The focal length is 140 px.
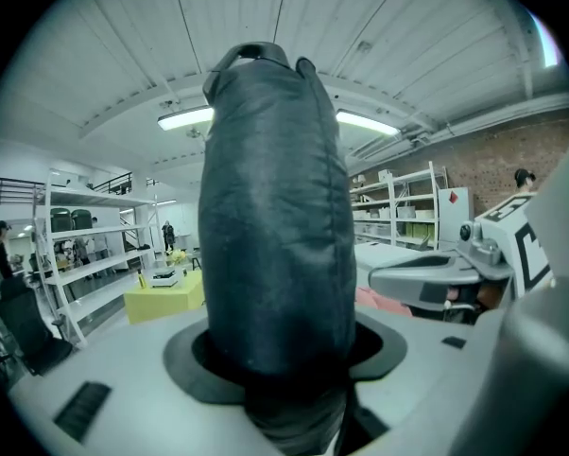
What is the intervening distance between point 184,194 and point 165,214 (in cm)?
99.1

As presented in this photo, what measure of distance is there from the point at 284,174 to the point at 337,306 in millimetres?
66

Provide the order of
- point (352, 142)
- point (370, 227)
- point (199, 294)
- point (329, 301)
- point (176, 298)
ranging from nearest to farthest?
1. point (329, 301)
2. point (176, 298)
3. point (199, 294)
4. point (352, 142)
5. point (370, 227)

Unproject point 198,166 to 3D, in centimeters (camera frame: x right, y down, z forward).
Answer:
(-198.2, -143.7, 285.6)

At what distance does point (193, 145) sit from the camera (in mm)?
2103

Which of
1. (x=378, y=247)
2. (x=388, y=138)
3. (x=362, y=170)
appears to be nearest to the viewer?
(x=378, y=247)

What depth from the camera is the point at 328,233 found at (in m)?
0.06

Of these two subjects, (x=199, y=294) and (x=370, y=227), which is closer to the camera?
(x=199, y=294)

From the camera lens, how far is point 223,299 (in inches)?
2.34

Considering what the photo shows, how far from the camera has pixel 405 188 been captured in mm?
2603

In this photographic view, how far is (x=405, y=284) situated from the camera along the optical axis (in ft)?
0.34

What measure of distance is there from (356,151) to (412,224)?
2.05m

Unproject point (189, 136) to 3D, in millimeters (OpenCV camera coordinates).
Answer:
(-1145, -1115, 1376)

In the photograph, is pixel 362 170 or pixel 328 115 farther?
pixel 362 170

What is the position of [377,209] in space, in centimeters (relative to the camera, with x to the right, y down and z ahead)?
(221.0, -44.9, 303.9)

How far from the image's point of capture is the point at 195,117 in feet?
3.72

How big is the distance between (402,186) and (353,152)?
4.531 ft

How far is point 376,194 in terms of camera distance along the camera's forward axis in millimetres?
3465

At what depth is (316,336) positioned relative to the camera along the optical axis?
0.06m

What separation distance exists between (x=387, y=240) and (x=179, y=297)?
3846 mm

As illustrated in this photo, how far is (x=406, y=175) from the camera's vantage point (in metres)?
2.14

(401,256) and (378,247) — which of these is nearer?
(401,256)

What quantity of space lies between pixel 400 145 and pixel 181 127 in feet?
12.90
